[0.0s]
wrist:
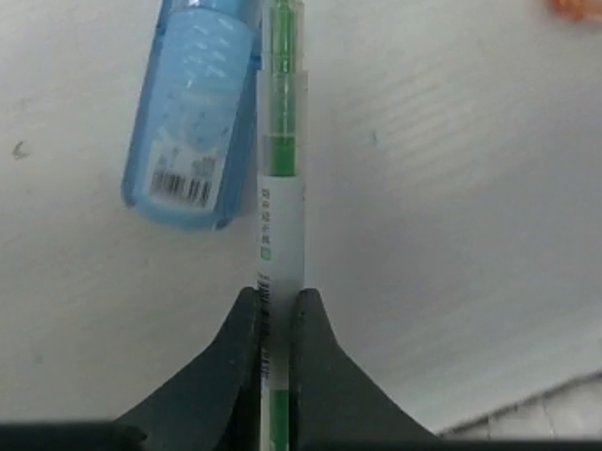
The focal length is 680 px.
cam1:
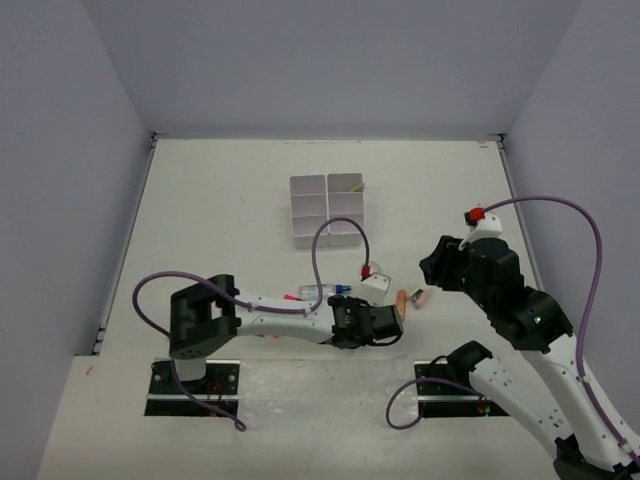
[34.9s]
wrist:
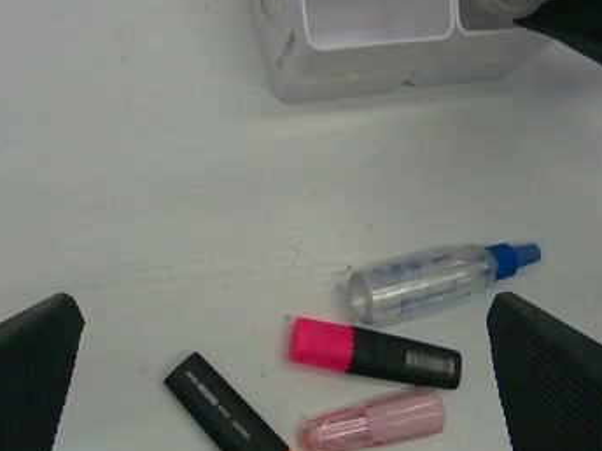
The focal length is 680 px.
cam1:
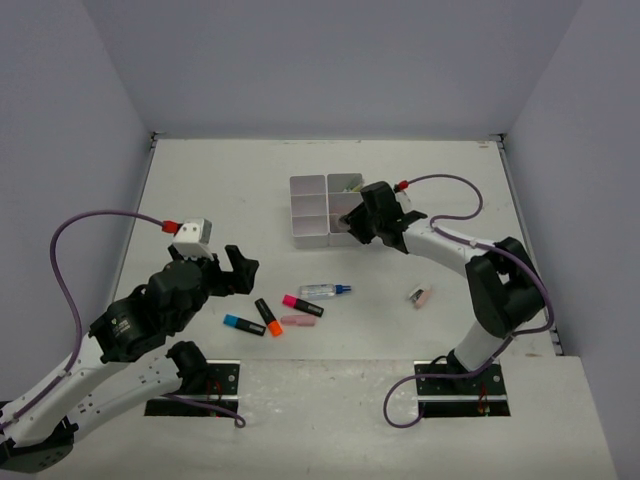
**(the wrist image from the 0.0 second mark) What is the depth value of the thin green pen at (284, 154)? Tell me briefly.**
Roughly 5.3 in.

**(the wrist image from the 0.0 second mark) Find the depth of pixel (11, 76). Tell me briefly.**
6.2 in.

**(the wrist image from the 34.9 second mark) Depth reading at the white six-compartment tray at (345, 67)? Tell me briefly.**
I'd estimate 15.8 in.

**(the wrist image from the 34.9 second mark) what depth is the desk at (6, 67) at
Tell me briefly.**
The camera is 15.4 in from the desk at (6, 67).

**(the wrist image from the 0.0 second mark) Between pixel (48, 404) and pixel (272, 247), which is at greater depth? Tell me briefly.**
That's pixel (48, 404).

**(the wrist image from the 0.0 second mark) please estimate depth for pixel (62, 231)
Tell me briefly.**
Looks like 6.6 in.

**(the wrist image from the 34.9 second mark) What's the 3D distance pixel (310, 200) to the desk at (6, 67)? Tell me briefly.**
The distance is about 7.6 in.

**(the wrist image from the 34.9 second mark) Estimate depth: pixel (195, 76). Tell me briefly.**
It's 16.7 in away.

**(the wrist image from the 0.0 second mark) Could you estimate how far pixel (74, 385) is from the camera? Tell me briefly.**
7.1 in or so.

